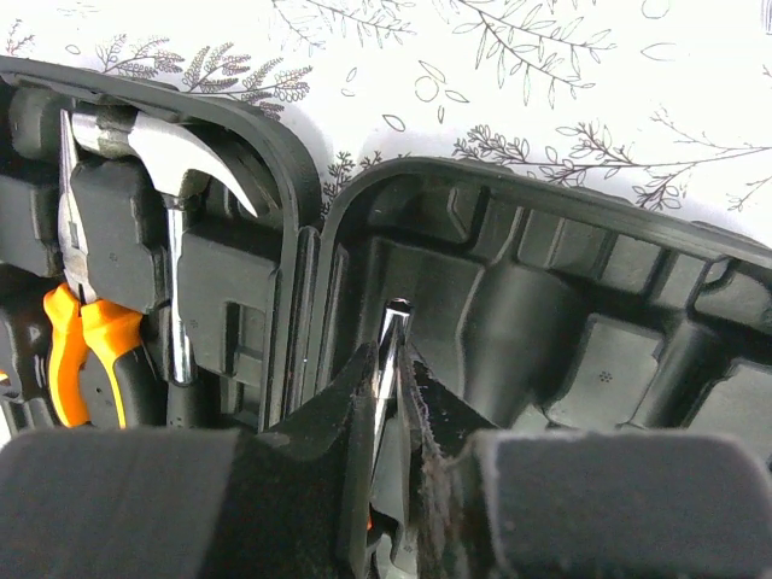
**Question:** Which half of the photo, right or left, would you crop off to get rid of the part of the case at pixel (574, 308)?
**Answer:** right

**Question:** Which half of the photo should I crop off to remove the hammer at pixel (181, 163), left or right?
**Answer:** left

